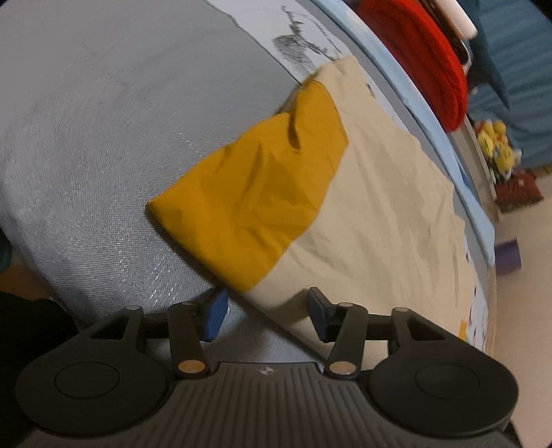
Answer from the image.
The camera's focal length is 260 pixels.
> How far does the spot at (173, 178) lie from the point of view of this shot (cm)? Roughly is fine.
18 cm.
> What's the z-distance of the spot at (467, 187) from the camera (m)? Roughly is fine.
0.91 m.
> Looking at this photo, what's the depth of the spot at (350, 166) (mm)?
254 mm.
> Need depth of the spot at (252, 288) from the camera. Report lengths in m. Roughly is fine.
0.18 m.
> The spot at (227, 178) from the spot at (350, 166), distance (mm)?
139 mm.
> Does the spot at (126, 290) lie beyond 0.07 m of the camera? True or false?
True.
